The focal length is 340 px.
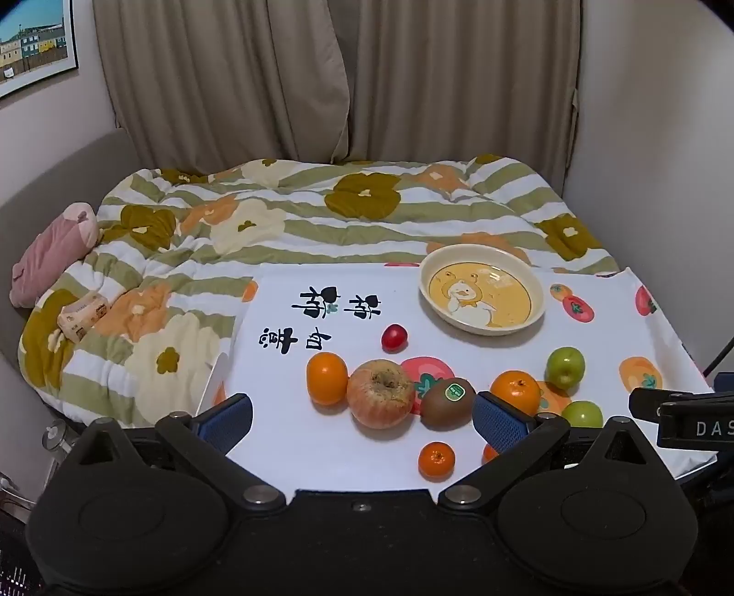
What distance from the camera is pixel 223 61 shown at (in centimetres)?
103.9

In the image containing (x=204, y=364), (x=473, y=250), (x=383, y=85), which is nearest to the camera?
(x=473, y=250)

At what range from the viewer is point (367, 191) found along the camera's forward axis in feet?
3.592

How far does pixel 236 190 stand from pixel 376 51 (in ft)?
2.613

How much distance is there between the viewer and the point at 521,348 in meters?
0.429

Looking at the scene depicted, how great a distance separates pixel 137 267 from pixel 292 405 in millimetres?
829

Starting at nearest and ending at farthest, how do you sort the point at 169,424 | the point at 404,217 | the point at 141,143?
1. the point at 169,424
2. the point at 404,217
3. the point at 141,143

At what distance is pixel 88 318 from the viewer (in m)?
0.680

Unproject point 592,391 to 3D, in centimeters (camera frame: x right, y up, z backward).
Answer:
(30.6, -9.6, -37.1)

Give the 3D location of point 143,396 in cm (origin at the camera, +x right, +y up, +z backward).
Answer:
(-47.8, -17.0, -62.6)

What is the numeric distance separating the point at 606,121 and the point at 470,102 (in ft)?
1.934

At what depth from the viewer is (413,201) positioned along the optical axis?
1.007 meters

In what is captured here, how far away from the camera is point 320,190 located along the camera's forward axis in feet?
3.789

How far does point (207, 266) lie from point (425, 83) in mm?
1125

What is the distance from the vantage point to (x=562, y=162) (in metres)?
1.271

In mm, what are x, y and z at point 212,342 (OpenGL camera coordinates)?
(-333, -53, -709)

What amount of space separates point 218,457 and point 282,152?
154.6 cm

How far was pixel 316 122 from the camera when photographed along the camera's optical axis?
1.185m

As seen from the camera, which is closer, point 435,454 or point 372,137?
point 435,454

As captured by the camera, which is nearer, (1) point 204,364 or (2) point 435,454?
(2) point 435,454

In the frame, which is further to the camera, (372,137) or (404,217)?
(372,137)

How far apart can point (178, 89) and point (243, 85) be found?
34.3 centimetres

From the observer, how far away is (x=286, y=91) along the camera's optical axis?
3.697 ft
